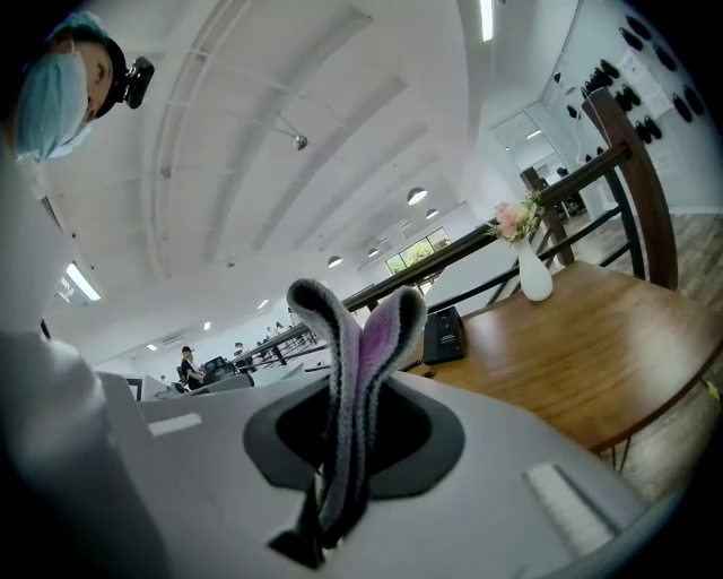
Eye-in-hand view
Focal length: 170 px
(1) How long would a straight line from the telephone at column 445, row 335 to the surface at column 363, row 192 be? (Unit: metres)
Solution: 5.54 m
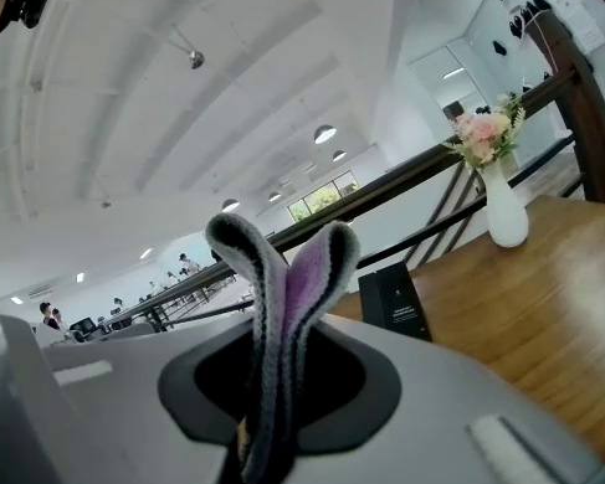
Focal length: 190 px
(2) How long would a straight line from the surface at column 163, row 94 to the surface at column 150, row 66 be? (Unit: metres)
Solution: 0.68 m
